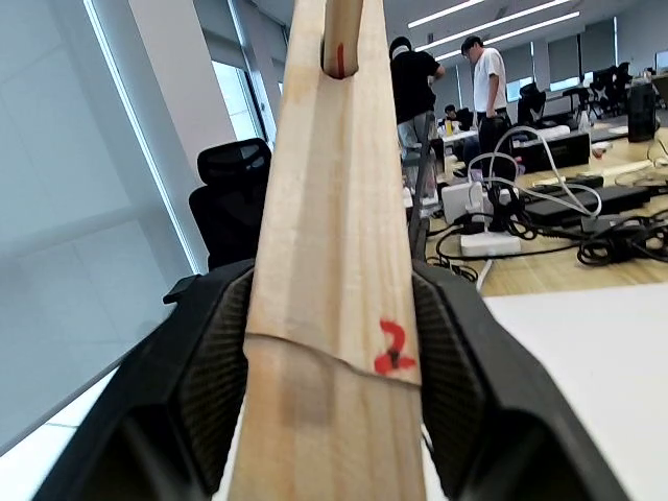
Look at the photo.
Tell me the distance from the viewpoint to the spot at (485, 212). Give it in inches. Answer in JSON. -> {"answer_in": 26}
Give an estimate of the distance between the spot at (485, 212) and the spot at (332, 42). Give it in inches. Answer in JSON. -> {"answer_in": 25}
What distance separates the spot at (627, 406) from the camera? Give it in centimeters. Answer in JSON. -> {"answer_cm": 25}
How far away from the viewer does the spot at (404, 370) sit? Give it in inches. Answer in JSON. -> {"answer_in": 3}
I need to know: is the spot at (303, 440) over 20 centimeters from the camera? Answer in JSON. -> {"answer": false}
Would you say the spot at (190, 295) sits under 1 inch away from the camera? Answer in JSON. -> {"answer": false}
